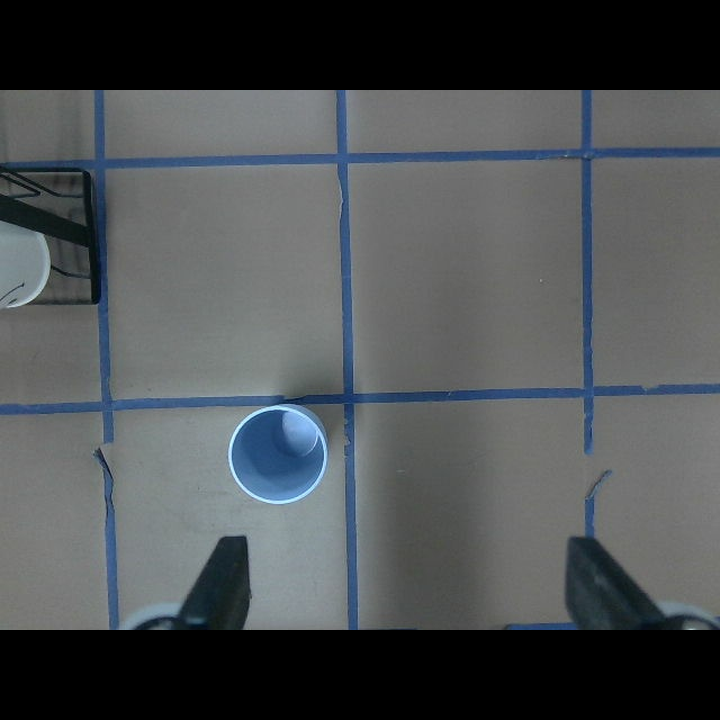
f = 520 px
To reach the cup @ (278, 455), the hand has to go left.
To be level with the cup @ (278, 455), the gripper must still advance 350 mm.
